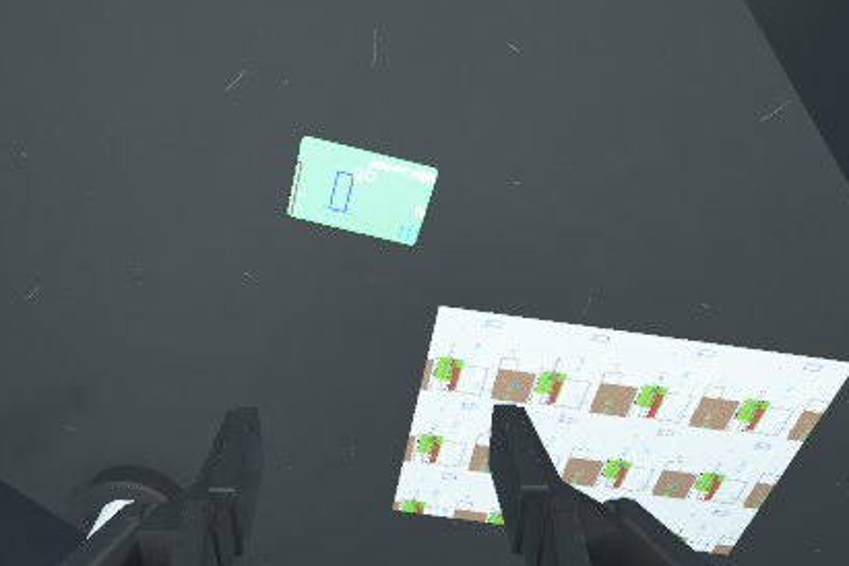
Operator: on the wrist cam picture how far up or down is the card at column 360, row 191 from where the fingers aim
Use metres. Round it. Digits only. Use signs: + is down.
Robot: -0.02
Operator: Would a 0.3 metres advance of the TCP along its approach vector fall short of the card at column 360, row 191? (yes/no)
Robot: No
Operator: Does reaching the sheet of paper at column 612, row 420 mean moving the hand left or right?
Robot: right
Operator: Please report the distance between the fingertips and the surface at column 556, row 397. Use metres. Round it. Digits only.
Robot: 0.29
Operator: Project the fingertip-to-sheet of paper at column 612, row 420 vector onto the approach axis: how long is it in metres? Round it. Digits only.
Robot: 0.20
